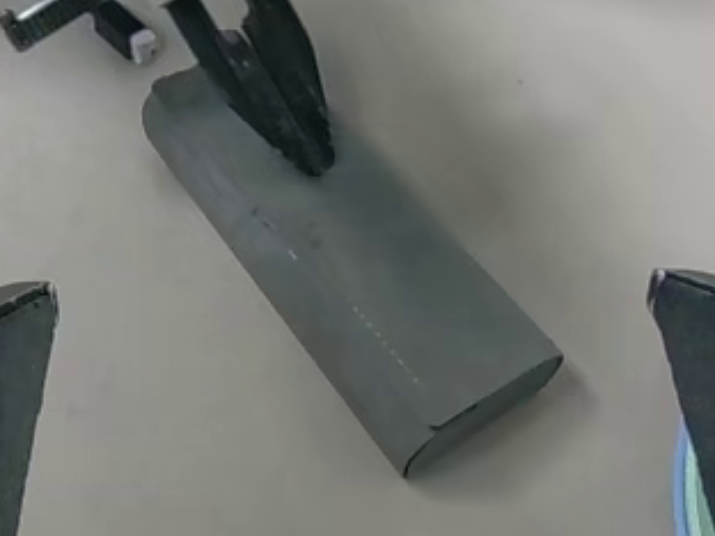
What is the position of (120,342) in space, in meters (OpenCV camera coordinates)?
(-0.072, 0.023, 0.269)

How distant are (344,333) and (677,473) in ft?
0.337

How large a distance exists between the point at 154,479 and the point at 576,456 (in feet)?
0.394

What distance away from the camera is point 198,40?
0.256 m

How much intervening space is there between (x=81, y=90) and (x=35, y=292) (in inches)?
9.81

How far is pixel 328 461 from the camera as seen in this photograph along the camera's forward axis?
25.7 cm

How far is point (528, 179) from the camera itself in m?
0.325

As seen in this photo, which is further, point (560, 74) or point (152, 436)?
point (560, 74)

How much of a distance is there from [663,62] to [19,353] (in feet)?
1.099

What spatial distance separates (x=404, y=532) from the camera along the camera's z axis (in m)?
0.250

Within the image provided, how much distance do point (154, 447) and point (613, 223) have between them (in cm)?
17.2

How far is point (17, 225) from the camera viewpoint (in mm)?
290

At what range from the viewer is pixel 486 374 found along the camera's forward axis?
0.847 feet

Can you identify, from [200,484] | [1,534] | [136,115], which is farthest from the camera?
[136,115]

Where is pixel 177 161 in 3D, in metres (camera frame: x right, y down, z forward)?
(-0.061, -0.036, 0.297)

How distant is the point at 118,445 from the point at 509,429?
0.113 meters

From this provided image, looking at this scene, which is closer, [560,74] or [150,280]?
[150,280]

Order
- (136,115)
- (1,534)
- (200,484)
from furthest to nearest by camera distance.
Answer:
(136,115), (200,484), (1,534)

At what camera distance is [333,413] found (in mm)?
265

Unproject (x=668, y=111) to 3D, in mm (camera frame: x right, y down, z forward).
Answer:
(118, -60, 358)

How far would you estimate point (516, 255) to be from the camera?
0.998 feet

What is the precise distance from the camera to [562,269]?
304 millimetres

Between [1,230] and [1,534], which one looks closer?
[1,534]
